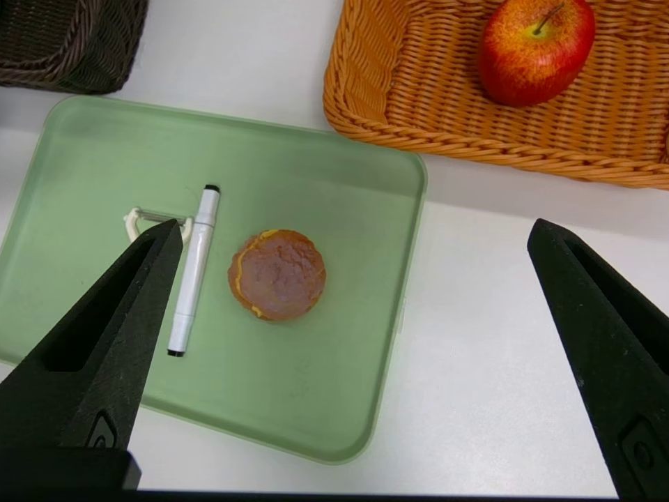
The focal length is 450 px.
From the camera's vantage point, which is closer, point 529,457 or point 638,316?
point 638,316

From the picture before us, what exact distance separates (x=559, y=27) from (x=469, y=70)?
0.292ft

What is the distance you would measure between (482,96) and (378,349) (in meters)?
0.233

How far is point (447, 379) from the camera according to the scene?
362 millimetres

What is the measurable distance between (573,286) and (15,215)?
1.634 ft

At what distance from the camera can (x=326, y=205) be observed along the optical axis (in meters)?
0.403

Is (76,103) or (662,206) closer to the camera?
(662,206)

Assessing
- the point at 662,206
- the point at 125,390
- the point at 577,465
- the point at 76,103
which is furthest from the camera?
the point at 76,103

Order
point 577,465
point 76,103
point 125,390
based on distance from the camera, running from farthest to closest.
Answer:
point 76,103, point 577,465, point 125,390

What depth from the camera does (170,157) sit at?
432 mm

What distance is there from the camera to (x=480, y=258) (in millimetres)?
380

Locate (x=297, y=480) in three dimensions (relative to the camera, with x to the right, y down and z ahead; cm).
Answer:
(-3.0, 18.3, 35.8)

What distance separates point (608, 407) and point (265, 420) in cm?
32.6

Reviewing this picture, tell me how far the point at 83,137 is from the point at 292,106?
0.219 metres

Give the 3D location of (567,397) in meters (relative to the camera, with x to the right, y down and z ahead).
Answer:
(0.177, 0.111, 0.349)

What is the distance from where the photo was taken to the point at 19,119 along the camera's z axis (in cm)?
46.5

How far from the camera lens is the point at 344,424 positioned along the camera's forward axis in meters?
0.362

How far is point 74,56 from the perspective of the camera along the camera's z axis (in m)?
0.352

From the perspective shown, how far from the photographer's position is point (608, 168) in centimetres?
29.2

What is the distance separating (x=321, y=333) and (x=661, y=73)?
0.348 m

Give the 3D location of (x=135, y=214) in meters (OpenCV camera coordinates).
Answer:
(-0.190, -0.035, 0.422)

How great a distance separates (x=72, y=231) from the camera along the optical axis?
1.405 feet

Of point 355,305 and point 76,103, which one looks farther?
point 76,103
